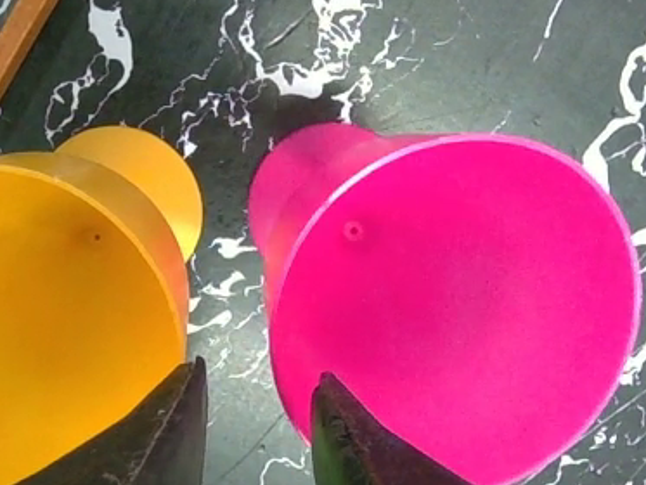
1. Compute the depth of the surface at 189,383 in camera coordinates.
13.0 centimeters
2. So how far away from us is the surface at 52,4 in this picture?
26.6 centimeters
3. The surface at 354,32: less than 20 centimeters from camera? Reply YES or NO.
NO
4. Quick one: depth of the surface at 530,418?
16.6 centimeters
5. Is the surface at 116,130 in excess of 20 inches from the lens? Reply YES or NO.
NO
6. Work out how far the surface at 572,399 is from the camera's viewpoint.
16.1 centimeters
